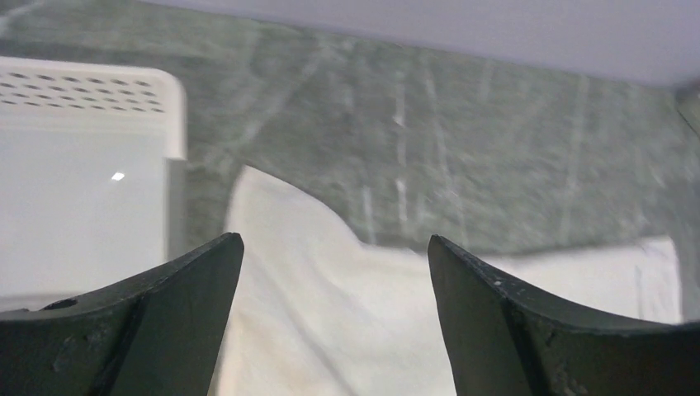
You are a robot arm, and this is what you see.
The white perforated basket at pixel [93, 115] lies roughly 0.278 m from the fingertips.
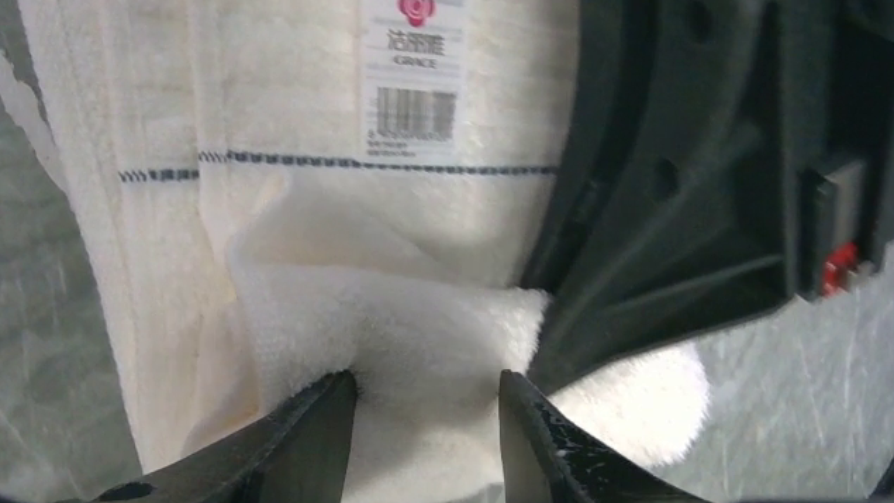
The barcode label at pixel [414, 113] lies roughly 0.072 m from the fingertips.
